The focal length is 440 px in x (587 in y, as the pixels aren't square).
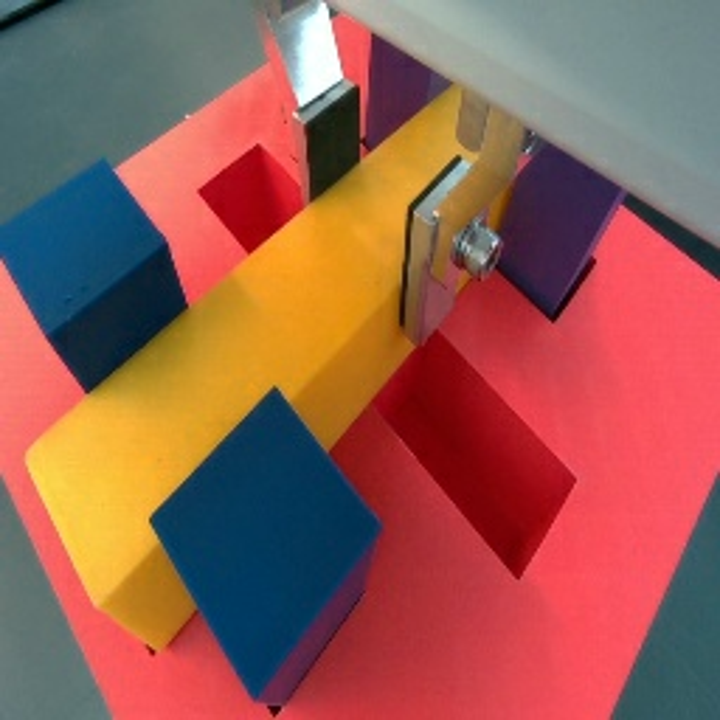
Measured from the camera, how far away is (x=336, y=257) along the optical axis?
128mm

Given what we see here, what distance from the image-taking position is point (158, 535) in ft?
0.256

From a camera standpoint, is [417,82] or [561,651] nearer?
[561,651]

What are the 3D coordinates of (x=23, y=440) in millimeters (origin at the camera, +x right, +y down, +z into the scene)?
(-106, 19, 140)

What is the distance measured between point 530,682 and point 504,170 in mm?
101

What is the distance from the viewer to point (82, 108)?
0.284m

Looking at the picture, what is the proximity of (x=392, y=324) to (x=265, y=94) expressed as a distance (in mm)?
131

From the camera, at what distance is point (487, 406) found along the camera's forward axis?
0.160m

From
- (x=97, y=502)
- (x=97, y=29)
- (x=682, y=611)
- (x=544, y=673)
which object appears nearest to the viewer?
(x=97, y=502)

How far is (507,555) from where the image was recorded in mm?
176

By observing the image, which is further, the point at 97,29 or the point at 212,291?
the point at 97,29

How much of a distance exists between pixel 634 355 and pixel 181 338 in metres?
0.155

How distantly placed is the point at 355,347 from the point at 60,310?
2.73 inches

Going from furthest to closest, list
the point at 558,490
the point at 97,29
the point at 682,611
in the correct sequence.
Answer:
the point at 97,29 > the point at 682,611 > the point at 558,490

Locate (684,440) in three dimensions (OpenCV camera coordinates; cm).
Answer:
(11.3, 2.0, 14.7)

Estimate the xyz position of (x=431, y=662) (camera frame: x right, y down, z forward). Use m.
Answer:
(0.022, 0.062, 0.119)

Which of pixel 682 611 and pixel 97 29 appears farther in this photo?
pixel 97 29

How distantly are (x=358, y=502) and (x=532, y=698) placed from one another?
0.246 feet

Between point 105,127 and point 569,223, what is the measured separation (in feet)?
0.907

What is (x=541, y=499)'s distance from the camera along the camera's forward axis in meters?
0.161

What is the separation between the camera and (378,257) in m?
0.129

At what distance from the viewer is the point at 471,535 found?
0.132 m

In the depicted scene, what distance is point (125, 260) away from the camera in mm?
100
